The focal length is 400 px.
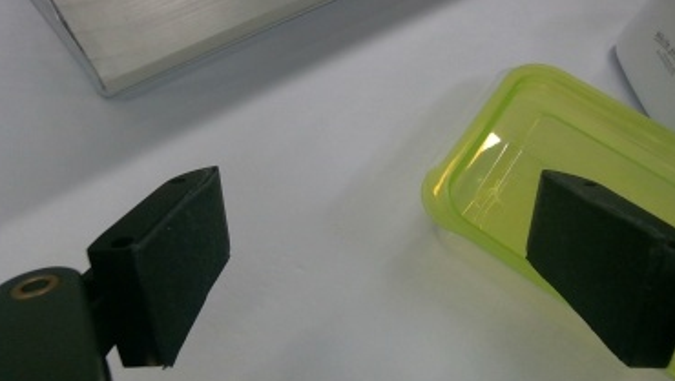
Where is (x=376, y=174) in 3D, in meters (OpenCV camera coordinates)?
(0.022, -0.009, 0.224)

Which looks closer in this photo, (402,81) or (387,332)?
(387,332)

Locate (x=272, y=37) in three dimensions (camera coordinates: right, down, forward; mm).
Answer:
(-42, -101, 265)

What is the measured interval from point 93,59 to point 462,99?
0.221 meters

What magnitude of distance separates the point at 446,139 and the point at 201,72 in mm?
156

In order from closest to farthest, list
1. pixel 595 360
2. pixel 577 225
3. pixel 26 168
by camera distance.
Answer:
pixel 577 225, pixel 595 360, pixel 26 168

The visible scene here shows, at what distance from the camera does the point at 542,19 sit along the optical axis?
0.288m

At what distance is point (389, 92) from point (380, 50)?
1.39 inches

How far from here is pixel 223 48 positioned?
10.05 inches

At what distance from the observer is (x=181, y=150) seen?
0.224 meters

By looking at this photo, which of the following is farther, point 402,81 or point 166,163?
point 402,81

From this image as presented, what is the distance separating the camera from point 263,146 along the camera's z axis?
228 millimetres

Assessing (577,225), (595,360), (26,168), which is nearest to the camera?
(577,225)

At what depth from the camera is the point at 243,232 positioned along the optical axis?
205 millimetres

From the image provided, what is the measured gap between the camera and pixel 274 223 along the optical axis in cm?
20.8

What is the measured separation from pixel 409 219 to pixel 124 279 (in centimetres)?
16.1

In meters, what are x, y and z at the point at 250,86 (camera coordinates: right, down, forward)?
(-0.053, -0.064, 0.247)

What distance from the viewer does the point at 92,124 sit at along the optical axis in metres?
0.229

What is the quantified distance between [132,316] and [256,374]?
0.391 feet

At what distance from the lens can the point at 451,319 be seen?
0.189 meters

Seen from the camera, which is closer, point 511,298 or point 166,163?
point 511,298

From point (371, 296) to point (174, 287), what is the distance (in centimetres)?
12.8

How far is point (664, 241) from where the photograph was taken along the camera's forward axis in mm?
69
